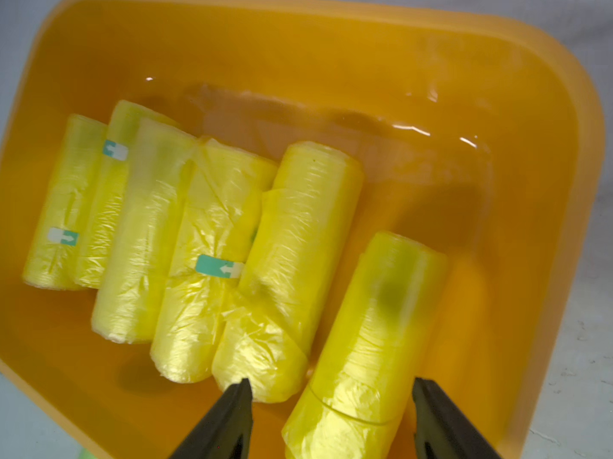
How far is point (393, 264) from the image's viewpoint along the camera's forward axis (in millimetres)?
140

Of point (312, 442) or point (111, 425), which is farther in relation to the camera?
point (111, 425)

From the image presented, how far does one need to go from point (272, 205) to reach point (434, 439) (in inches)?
4.98

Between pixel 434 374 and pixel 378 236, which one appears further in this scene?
pixel 434 374

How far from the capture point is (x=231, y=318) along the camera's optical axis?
0.520 feet

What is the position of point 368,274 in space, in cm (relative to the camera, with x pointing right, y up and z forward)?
(3.2, -2.1, 14.5)

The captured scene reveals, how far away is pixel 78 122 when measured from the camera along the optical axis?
236 millimetres

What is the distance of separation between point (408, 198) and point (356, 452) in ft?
0.446

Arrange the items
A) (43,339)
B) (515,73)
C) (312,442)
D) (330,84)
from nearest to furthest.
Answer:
(515,73) → (312,442) → (330,84) → (43,339)

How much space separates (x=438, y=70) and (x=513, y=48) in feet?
0.121

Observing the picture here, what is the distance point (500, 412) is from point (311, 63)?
195mm

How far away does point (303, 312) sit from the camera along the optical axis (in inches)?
6.40

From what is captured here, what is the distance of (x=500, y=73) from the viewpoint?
0.419ft

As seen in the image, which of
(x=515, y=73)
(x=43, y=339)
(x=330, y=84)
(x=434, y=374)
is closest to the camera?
(x=515, y=73)

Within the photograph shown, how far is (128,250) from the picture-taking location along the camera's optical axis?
0.194 meters

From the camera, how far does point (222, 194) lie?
174mm

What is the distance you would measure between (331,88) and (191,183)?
0.356ft

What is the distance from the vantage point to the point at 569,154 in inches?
4.13

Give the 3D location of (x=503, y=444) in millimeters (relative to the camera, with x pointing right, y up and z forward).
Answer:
(71, -72, 97)

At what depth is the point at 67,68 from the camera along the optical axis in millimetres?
243

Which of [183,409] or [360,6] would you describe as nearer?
[360,6]

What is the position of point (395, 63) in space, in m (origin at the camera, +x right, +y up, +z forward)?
(0.049, 0.083, 0.153)

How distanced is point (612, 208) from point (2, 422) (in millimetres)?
538
